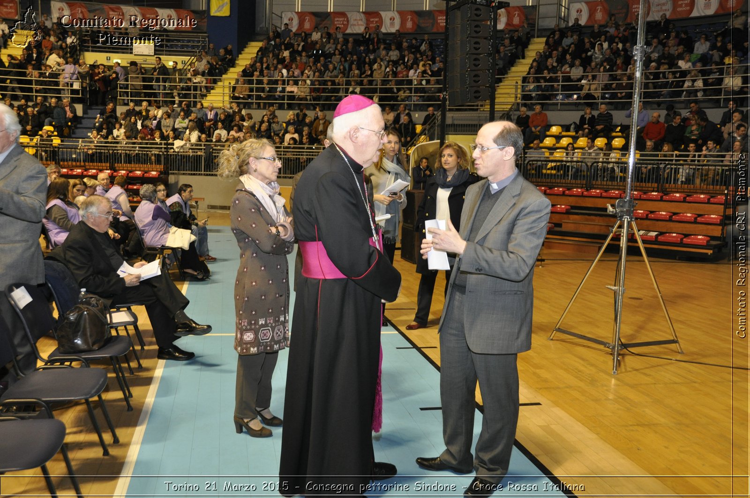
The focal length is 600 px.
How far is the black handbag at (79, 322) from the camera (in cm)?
340.2
